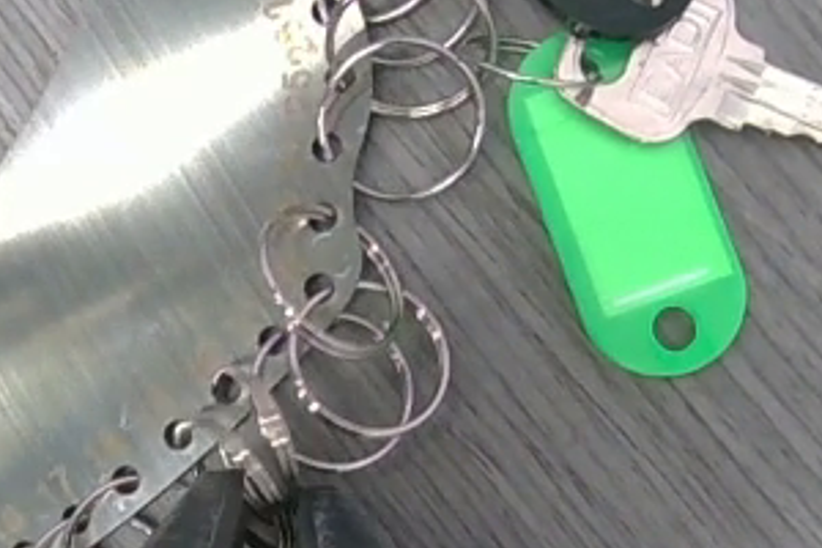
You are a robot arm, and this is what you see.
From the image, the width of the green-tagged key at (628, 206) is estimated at 2.1 cm.
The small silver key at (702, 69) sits 14.1 cm from the camera.
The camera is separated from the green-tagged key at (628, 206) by 14.2 cm.
